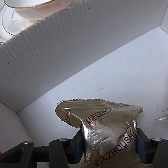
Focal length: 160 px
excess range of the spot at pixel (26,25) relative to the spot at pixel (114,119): 100 mm
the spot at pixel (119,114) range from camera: 138 mm
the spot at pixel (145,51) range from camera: 239 mm
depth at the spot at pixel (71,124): 146 mm
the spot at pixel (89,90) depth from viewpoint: 218 mm
